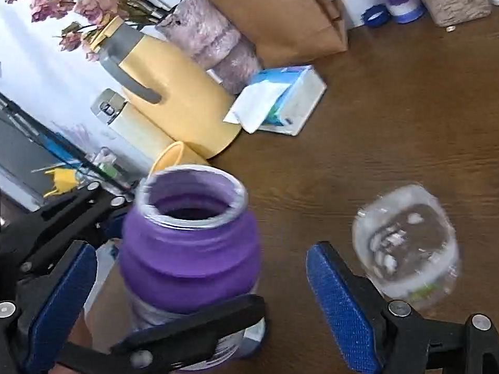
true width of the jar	5.1 centimeters.
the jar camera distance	9.8 centimeters.
